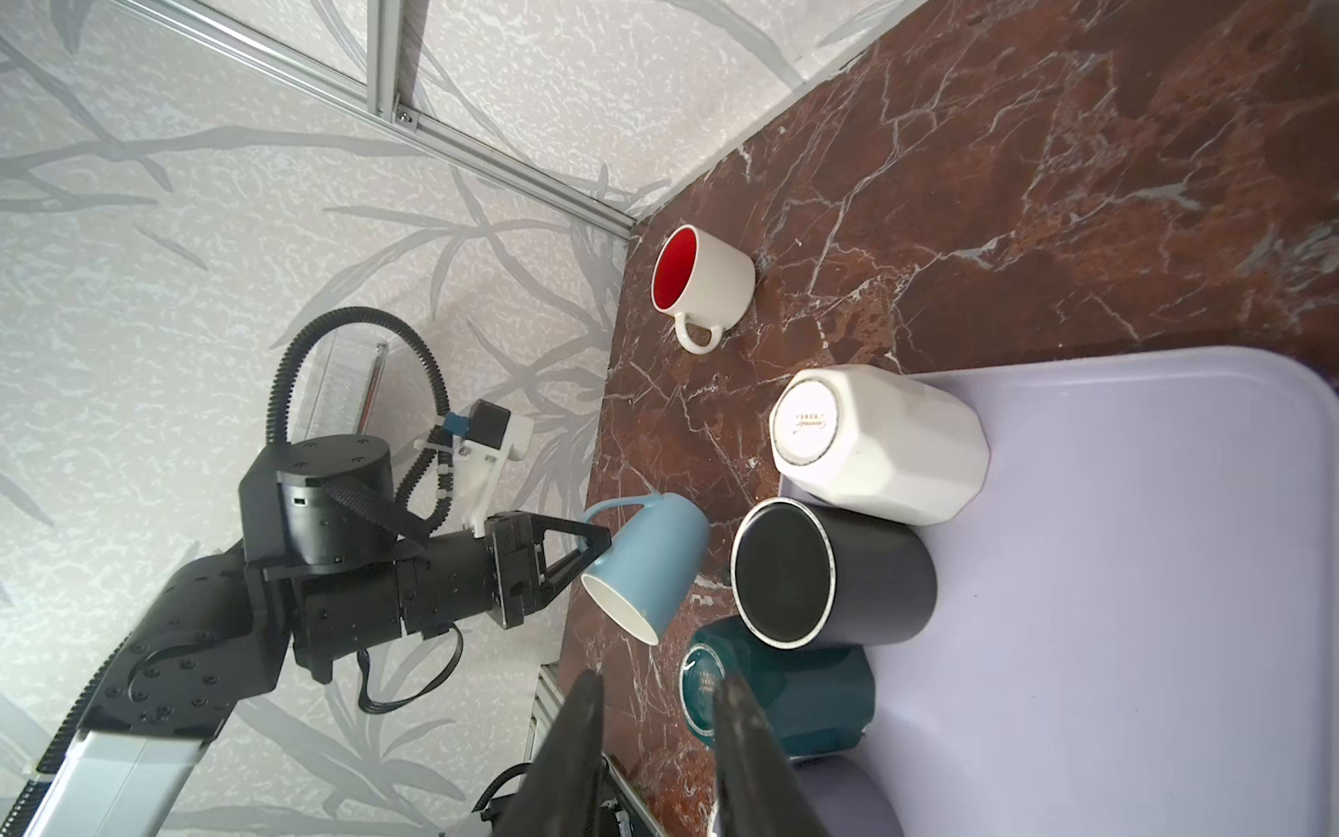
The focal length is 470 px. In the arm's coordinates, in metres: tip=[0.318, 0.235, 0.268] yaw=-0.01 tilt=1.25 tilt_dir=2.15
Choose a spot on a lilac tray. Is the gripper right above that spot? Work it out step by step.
Lilac tray: pixel (1109, 692)
Spot straight below the gripper: (1120, 670)
Error right in the image ≈ -0.007 m
Error up in the image ≈ -0.008 m
Image right, in the arm's axes = (cos(yaw), sin(yaw)) = (cos(-0.01), sin(-0.01)) = (1.000, -0.010)
Image up, in the arm's axes = (-sin(yaw), cos(yaw)) = (0.010, 1.000)
Move = error right × image right + error up × image up = -0.007 × (1.000, -0.010) + (-0.008) × (0.010, 1.000) = (-0.007, -0.008) m
New position = tip + move = (0.318, 0.235) + (-0.007, -0.008) = (0.311, 0.227) m
Distance to move = √((-0.007)² + (-0.008)²) = 0.011 m
Lined up (within 0.02 m)? 0.011 < 0.02, so yes
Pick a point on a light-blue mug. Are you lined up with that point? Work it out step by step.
Light-blue mug: pixel (639, 579)
Spot straight below the gripper: (1120, 670)
Error right in the image ≈ -0.246 m
Error up in the image ≈ 0.061 m
Image right, in the arm's axes = (cos(yaw), sin(yaw)) = (cos(-0.01), sin(-0.01)) = (1.000, -0.010)
Image up, in the arm's axes = (-sin(yaw), cos(yaw)) = (0.010, 1.000)
Move = error right × image right + error up × image up = -0.246 × (1.000, -0.010) + 0.061 × (0.010, 1.000) = (-0.245, 0.063) m
New position = tip + move = (0.318, 0.235) + (-0.245, 0.063) = (0.073, 0.298) m
Distance to move = √((-0.245)² + 0.063²) = 0.253 m
Lined up (within 0.02 m)? 0.253 ≥ 0.02, so no
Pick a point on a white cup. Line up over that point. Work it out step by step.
White cup: pixel (704, 271)
Spot straight below the gripper: (1120, 670)
Error right in the image ≈ -0.182 m
Error up in the image ≈ 0.324 m
Image right, in the arm's axes = (cos(yaw), sin(yaw)) = (cos(-0.01), sin(-0.01)) = (1.000, -0.010)
Image up, in the arm's axes = (-sin(yaw), cos(yaw)) = (0.010, 1.000)
Move = error right × image right + error up × image up = -0.182 × (1.000, -0.010) + 0.324 × (0.010, 1.000) = (-0.179, 0.326) m
New position = tip + move = (0.318, 0.235) + (-0.179, 0.326) = (0.139, 0.561) m
Distance to move = √((-0.179)² + 0.326²) = 0.372 m
Lined up before the move (within 0.02 m)? 0.372 ≥ 0.02, so no
